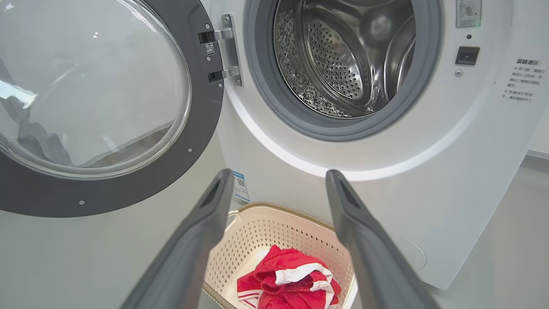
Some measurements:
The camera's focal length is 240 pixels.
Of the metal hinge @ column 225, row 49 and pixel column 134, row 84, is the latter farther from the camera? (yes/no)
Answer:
no
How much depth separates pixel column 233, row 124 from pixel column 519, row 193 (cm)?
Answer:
about 14 cm
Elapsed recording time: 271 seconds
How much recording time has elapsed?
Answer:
The elapsed recording time is 271 seconds.
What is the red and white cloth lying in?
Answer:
A cream-coloured basket
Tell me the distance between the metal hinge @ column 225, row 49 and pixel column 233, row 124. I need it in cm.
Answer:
about 16 cm
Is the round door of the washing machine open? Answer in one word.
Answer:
Yes
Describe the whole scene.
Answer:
A white front-loading washing machine stands with its round glass door swung open, showing a shiny metal drum. Below it, a cream-coloured basket with small holes holds red and white cloth. Two dark gripper fingers reach in from the bottom of the view.
